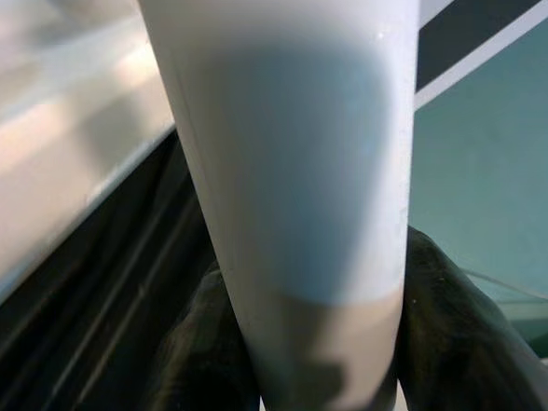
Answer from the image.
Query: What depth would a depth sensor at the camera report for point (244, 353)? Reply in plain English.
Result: 6.4cm or so.
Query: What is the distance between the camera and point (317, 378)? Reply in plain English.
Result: Roughly 6.2cm from the viewpoint.
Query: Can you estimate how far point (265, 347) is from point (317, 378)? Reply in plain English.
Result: About 1.0cm apart.
